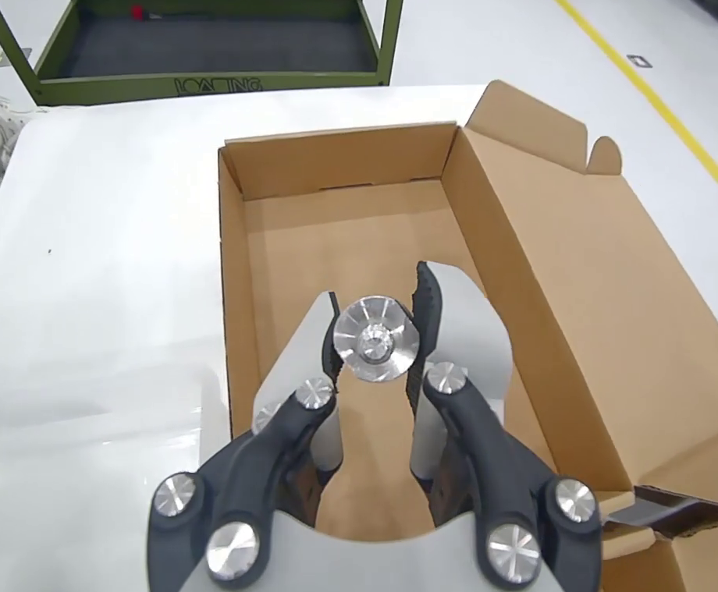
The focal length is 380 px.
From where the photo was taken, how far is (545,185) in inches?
13.80

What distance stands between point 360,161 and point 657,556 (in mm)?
366

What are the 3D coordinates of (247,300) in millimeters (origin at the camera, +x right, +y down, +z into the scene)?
(-89, 4, 308)

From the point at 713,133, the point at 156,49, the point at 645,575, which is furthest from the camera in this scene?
the point at 713,133

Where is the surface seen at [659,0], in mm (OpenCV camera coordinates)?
(2073, -2065, 2241)

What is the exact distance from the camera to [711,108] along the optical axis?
158.9 cm

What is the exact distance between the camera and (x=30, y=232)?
1.162 ft

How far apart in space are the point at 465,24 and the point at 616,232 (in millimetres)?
1851

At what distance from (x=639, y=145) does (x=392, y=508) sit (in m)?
1.743

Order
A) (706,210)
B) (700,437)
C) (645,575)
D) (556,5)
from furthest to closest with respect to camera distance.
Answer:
(556,5), (706,210), (700,437), (645,575)

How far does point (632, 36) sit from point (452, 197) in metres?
2.496

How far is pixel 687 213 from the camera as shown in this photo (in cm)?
120.9

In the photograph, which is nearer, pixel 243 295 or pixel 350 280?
pixel 243 295

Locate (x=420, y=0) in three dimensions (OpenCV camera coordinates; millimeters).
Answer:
(299, -1482, 1800)

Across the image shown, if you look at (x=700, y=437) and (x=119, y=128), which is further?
(x=119, y=128)

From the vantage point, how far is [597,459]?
0.219 m

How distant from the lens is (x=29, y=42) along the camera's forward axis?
1463 millimetres

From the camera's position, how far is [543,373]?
0.862 ft

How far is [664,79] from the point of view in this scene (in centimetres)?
166.9

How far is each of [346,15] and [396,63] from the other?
0.667m

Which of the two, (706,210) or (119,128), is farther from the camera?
(706,210)

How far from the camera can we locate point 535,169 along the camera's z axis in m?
0.362

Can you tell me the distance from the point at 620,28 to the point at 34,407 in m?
2.868
